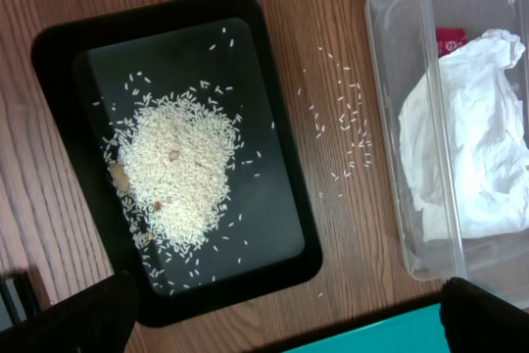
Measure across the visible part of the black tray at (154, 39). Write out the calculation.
Physical size: about 20.7 cm
Opposite edges: (79, 183), (290, 130)
Size in the image = sqrt((290 - 79)^2 + (183 - 130)^2) = 218 px
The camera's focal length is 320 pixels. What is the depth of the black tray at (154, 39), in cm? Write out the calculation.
Depth = focal length * physical size / size in the image = 320 * 20.7 / 218 = 30.4 cm
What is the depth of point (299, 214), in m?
0.340
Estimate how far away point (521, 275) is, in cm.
40.0
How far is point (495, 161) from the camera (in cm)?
31.7
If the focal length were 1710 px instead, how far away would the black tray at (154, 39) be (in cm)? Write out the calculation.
Depth = focal length * physical size / size in the image = 1710 * 20.7 / 218 = 162.4 cm
